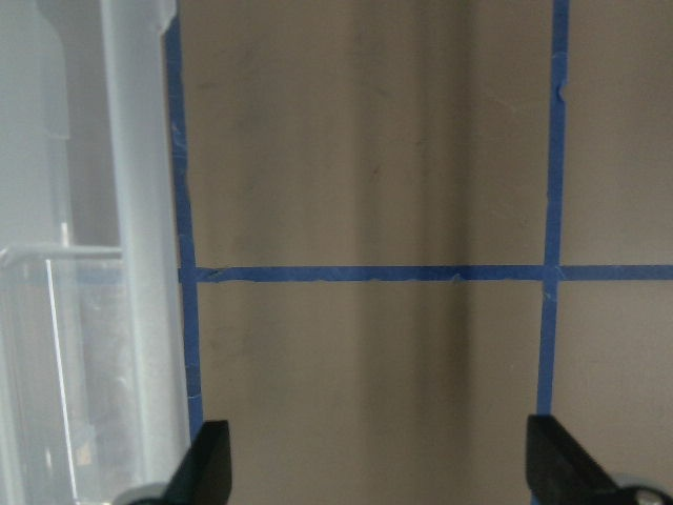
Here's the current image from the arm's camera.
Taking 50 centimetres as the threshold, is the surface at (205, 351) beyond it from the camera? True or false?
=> false
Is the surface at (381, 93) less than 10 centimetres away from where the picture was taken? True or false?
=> false
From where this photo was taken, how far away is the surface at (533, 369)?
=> I'd say 32.3 centimetres.
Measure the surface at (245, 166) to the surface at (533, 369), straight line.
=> Roughly 23.1 centimetres.
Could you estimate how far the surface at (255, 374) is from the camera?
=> 32.7 centimetres.
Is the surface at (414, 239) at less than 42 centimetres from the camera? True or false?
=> true
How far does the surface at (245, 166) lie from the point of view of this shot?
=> I'd estimate 30.7 centimetres.
